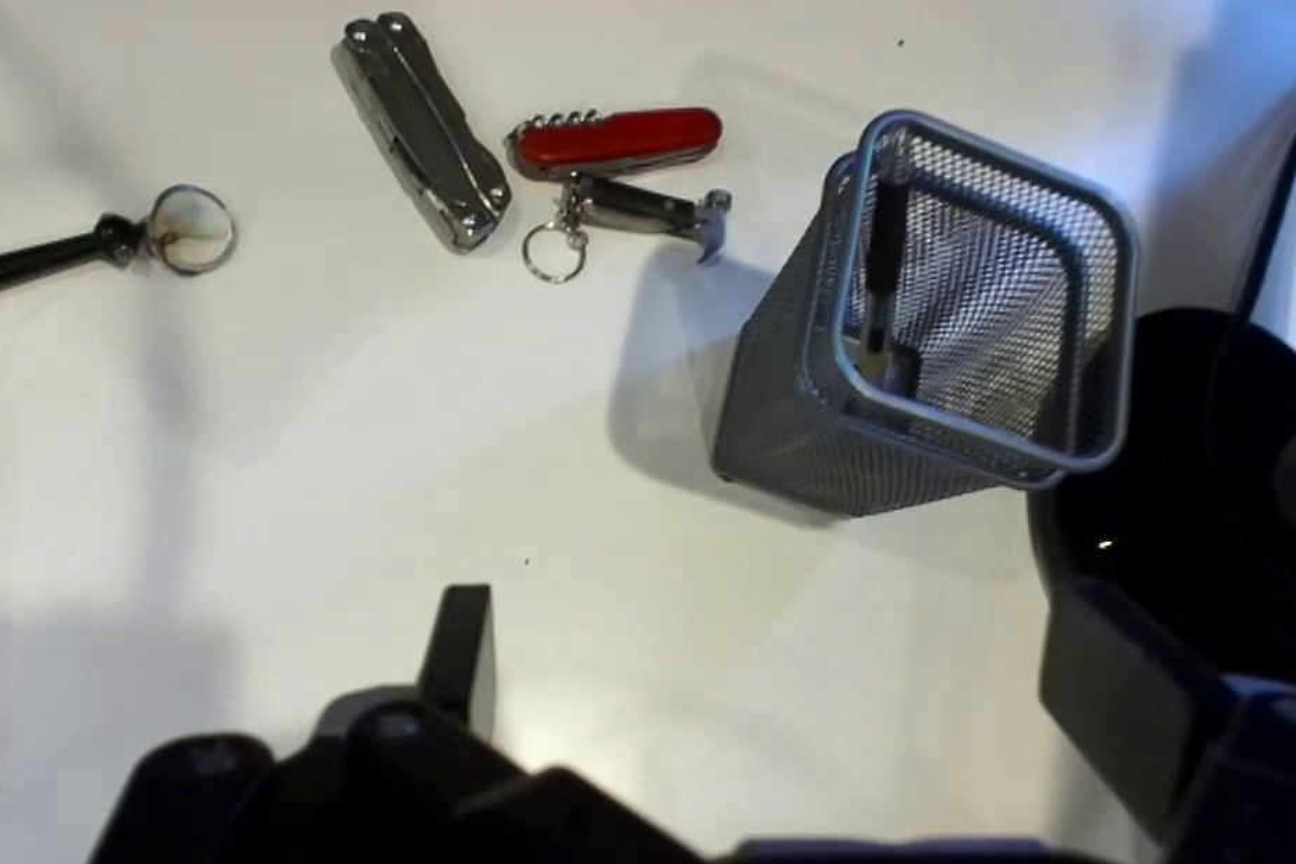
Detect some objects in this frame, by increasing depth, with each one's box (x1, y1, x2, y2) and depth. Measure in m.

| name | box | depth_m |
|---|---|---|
| mesh pencil holder | [710, 112, 1137, 516] | 0.377 |
| red pocket knife | [508, 107, 723, 180] | 0.415 |

